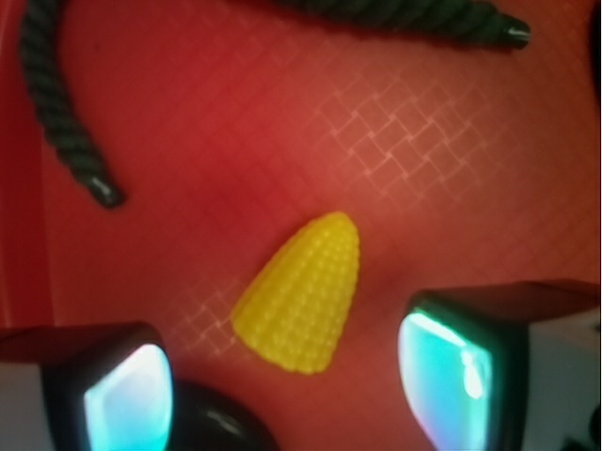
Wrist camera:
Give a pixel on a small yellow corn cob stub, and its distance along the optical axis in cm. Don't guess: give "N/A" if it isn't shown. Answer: (301,293), 8 centimeters
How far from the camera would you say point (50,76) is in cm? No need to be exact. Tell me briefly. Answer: About 9 centimeters.
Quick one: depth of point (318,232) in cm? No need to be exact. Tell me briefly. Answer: I'd estimate 8 centimeters.
